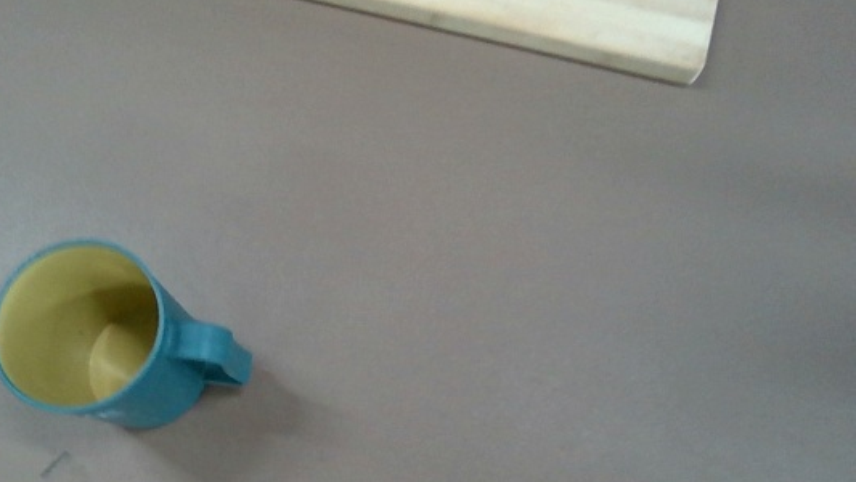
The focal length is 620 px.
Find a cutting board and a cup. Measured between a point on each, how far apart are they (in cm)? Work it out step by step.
Cutting board: at (625, 2), depth ≈ 40.8 cm
Cup: at (90, 339), depth ≈ 36.8 cm
Gap in the image plane ≈ 40.3 cm
Depth gap = 40.8 - 36.8 = 4.0 cm
Straight-line distance = √(gap in the image plane² + depth gap²) = √(40.3² + 4.0²) = 40.5 cm
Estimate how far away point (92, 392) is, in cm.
36.8
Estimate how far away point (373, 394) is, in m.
0.365
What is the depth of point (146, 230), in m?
0.401
